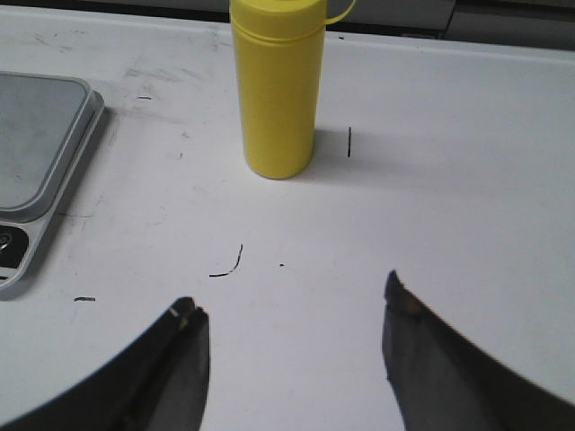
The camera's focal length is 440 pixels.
Input: What is the depth value of the point at (45, 319)?
Output: 12.6 inches
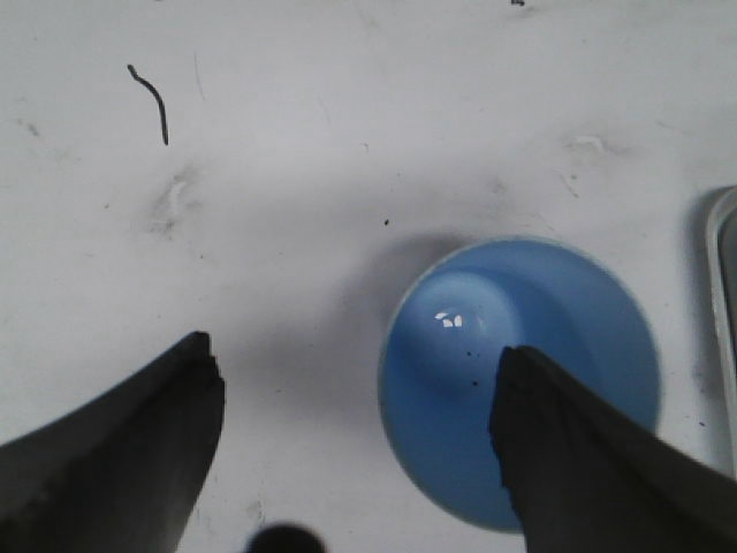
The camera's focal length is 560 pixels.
Input: What is the depth value of the point at (483, 356)?
Output: 9.0 inches
